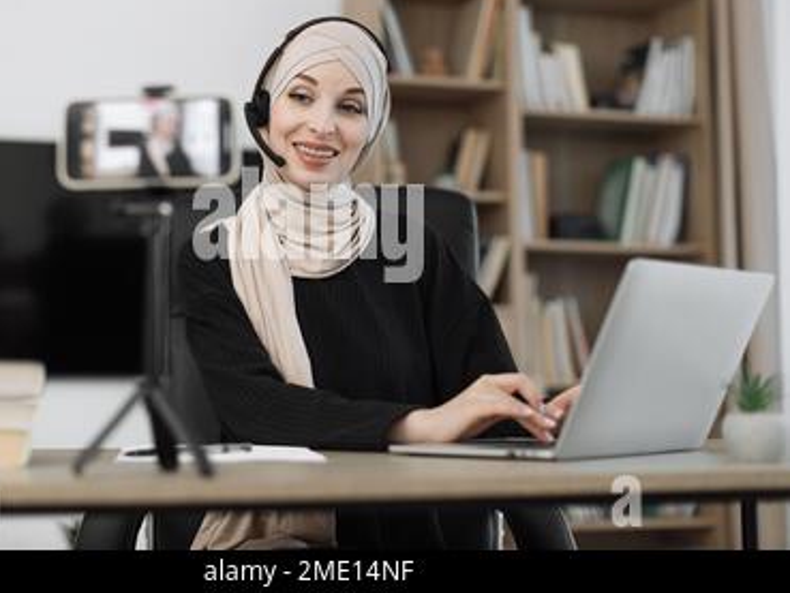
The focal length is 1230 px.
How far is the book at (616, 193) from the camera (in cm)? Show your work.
Edges: (624, 158), (608, 239)
Actual size across the line of sight ≈ 26.3 cm
Size in pixels = sqrt((624 - 608)^2 + (239 - 158)^2) = 83 px
Distance from the camera = focal length * actual size / size in pixels = 1230 * 26.3 / 83 = 389.7 cm
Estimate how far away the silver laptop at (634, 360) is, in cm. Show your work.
Edges: (390, 448), (773, 278)
Actual size across the line of sight ≈ 39.0 cm
Size in pixels = sqrt((773 - 390)^2 + (448 - 278)^2) = 419 px
Distance from the camera = focal length * actual size / size in pixels = 1230 * 39.0 / 419 = 114.5 cm
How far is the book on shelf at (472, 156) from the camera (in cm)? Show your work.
Edges: (478, 127), (465, 192)
Actual size across the line of sight ≈ 20.2 cm
Size in pixels = sqrt((478 - 465)^2 + (192 - 127)^2) = 66 px
Distance from the camera = focal length * actual size / size in pixels = 1230 * 20.2 / 66 = 376.5 cm
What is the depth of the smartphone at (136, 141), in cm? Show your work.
Edges: (56, 143), (237, 136)
Actual size across the line of sight ≈ 13.5 cm
Size in pixels = sqrt((237 - 56)^2 + (143 - 136)^2) = 181 px
Distance from the camera = focal length * actual size / size in pixels = 1230 * 13.5 / 181 = 91.7 cm
